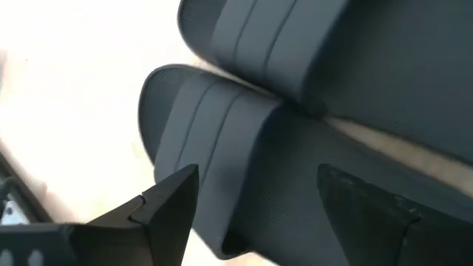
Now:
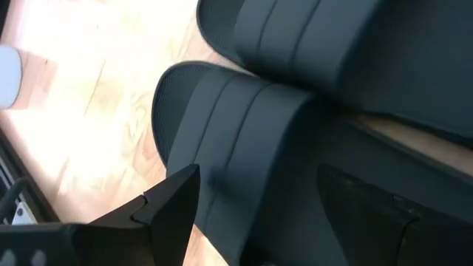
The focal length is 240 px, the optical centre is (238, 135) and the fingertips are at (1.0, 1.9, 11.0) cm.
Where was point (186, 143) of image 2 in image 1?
[172, 144]
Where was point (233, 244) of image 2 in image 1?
[215, 232]
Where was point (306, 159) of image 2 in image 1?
[280, 157]
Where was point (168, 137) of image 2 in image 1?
[154, 137]
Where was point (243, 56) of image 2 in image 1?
[221, 61]
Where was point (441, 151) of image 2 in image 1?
[395, 150]
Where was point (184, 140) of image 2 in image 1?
[169, 142]
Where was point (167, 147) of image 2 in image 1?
[154, 147]
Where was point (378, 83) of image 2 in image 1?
[341, 89]
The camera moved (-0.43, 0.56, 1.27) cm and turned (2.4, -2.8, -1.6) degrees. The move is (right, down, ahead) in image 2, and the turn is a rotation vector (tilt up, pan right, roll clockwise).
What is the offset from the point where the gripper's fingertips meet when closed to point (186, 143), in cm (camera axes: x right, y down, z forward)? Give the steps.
Match in image 1: (172, 144)
Lens distortion: small
Corrected for the turn = (172, 144) rotated by (-2.4, 2.8, 1.6) degrees = (184, 152)
Disparity in y = 152 − 143 = 9 px, too small to triangulate
Depth by eye ≈ 12.4 cm
Right of the camera = (x − centre x) × depth / focal length = (186 − 238) × 12.4 / 240 = -2.7 cm
Down from the camera = (y − centre y) × depth / focal length = (143 − 135) × 12.4 / 240 = 0.4 cm
From the fingertips = (right, down, depth) − fingertips = (-2.7, 0.4, 12.4) − (1.0, 1.9, 11.0) = (-3.7, -1.5, 1.4) cm
Between the fingers? no
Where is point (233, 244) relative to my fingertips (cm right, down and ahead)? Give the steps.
Match in image 1: (215, 232)
Lens distortion: small
Corrected for the turn = (215, 232) rotated by (-2.4, 2.8, 1.6) degrees = (224, 243)
Disparity in x = 224 − 233 = -9 px, too small to triangulate
Depth by eye ≈ 9.9 cm
Right of the camera = (x − centre x) × depth / focal length = (233 − 238) × 9.9 / 240 = -0.2 cm
Down from the camera = (y − centre y) × depth / focal length = (244 − 135) × 9.9 / 240 = 4.5 cm
From the fingertips = (right, down, depth) − fingertips = (-0.2, 4.5, 9.9) − (1.0, 1.9, 11.0) = (-1.2, 2.6, -1.1) cm
Between the fingers? no
